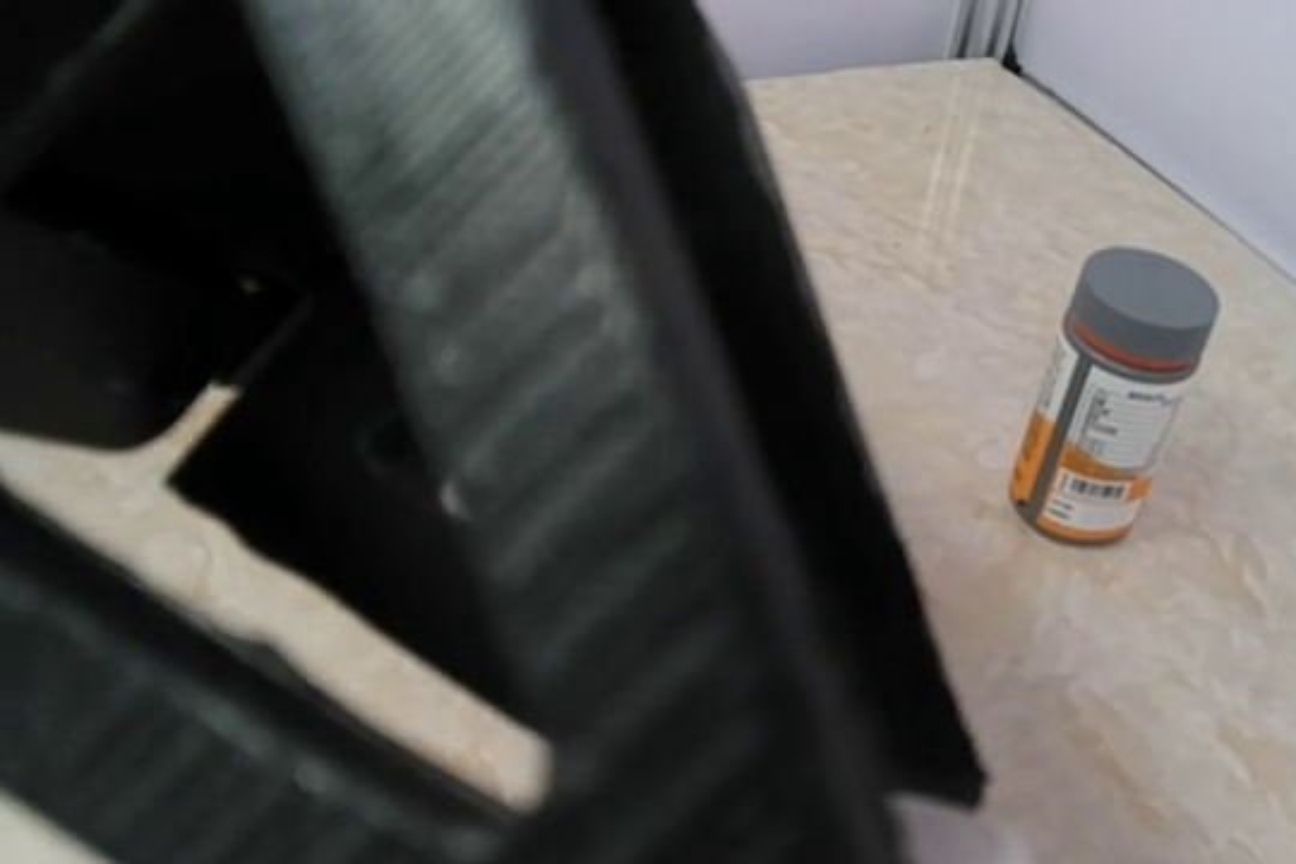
The estimated width of the lid is 1.9 in.
The lid has a depth from the camera of 15.9 in.
